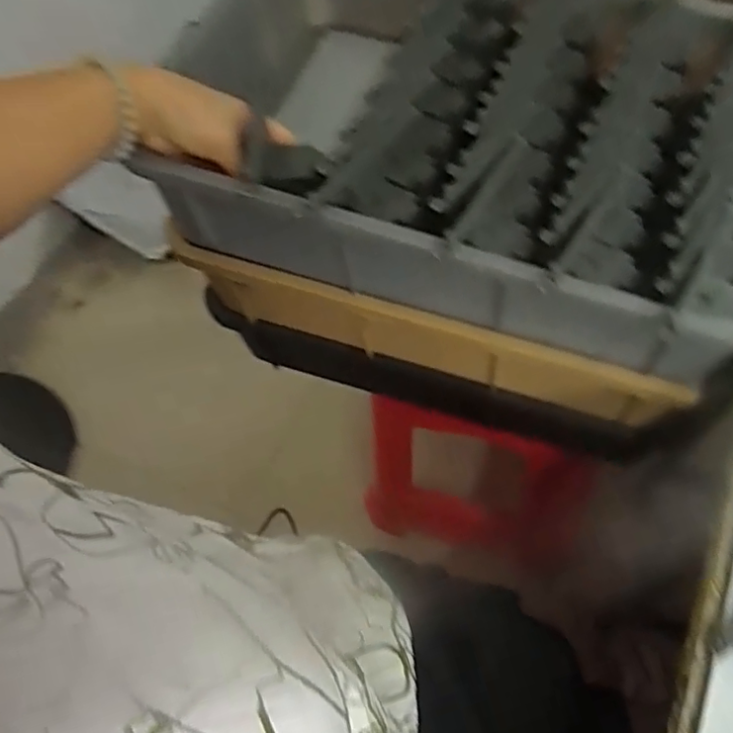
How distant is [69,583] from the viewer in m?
0.166

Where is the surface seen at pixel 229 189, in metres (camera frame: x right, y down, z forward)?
(-0.091, -0.120, 0.480)

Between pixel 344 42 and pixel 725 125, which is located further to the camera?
pixel 344 42

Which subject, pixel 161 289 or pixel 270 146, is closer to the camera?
pixel 270 146

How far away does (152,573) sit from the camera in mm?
186

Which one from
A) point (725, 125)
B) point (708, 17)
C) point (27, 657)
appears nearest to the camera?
point (27, 657)

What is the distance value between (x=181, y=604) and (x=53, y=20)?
0.944 metres

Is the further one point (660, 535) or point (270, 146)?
point (660, 535)

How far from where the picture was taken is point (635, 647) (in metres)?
0.990

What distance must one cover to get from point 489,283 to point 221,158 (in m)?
0.228

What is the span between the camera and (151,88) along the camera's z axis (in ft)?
1.548

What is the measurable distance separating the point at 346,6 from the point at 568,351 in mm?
490

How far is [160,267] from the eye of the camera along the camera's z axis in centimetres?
167.0

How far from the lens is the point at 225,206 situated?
49.9cm

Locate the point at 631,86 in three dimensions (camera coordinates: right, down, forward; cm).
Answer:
(23.0, -22.8, 51.0)

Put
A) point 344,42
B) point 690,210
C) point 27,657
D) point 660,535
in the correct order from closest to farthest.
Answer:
point 27,657
point 690,210
point 344,42
point 660,535

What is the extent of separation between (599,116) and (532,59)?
0.249ft

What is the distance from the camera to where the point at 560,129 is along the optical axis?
51.4cm

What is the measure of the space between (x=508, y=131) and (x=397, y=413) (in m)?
0.410

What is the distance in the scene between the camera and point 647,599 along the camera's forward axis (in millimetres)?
1019

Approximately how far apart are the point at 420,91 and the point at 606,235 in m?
0.187

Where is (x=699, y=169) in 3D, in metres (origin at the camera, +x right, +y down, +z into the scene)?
(0.258, -0.146, 0.439)

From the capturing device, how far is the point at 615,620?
1.035 m
